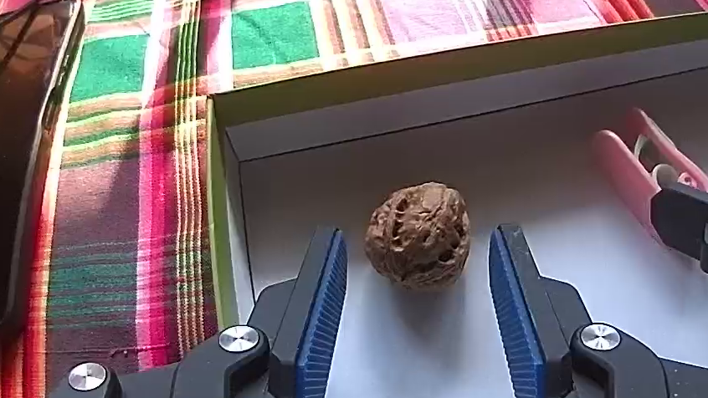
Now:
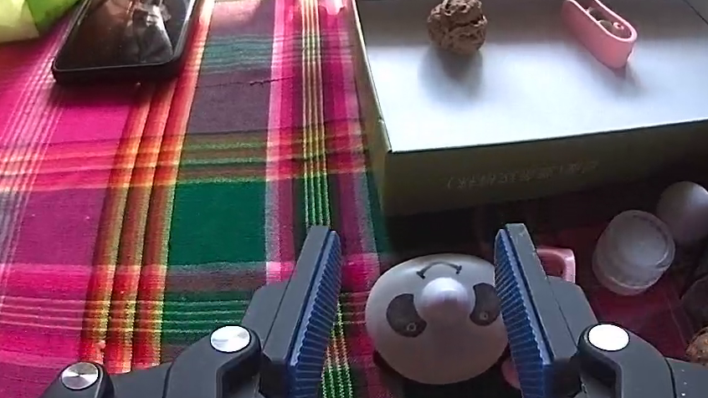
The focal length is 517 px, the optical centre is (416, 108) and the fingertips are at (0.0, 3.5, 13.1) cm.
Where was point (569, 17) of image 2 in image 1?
[607, 161]
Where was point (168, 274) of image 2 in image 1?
out of view
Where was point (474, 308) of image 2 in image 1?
out of view
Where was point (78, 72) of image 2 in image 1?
out of view
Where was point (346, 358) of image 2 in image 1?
out of view
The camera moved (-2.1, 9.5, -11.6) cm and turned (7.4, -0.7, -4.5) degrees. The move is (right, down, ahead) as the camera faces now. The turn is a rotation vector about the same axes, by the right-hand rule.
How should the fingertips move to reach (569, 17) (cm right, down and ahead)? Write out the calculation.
Same point in image 1: (607, 161)
Lens distortion: small
With the camera's turn undone = (607, 161) rotated by (-7.4, 0.7, 4.5) degrees = (611, 246)
Disparity in y = 246 − 17 = 229 px
Pixels from centre = 246 − 108 = 138 px
Depth = (focal length × move down − pixels from centre × move ahead) / disparity = (517 × 9.5 − 138 × (-11.6)) / 229 = (4911.5 − (-1600.8)) / 229 = 6512.3 / 229 = 28.4 cm
Right of the camera ≈ 8.7 cm
Down from the camera ≈ -5.2 cm
Offset = (right, down, depth) − fingertips = (8.7, -5.2, 28.4) − (0.0, 3.5, 13.1) = (8.7, -8.7, 15.3) cm
Between the fingers? no
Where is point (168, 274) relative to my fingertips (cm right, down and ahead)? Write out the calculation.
Same point in image 1: out of view, so can't triangulate
Estimated depth ≈ 16.0 cm
Right of the camera ≈ -8.7 cm
Down from the camera ≈ 5.8 cm
Offset = (right, down, depth) − fingertips = (-8.7, 5.8, 16.0) − (0.0, 3.5, 13.1) = (-8.7, 2.3, 2.9) cm
Between the fingers? no
